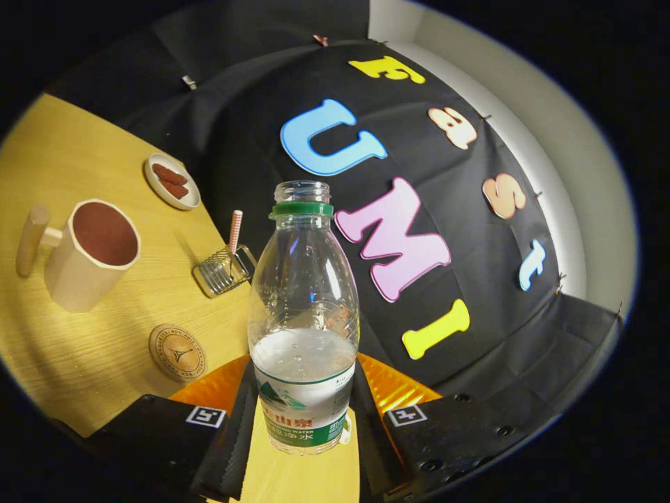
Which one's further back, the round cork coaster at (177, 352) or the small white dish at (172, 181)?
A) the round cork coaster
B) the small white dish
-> B
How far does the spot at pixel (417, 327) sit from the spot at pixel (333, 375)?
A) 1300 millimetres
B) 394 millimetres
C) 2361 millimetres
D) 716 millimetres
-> D
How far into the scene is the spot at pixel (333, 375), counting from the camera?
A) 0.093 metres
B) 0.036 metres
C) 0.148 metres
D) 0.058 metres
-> A
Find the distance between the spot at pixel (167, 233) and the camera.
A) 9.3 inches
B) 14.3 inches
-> B
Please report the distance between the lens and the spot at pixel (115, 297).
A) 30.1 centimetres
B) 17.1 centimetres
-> B
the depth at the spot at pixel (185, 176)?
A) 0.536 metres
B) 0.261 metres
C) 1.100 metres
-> A
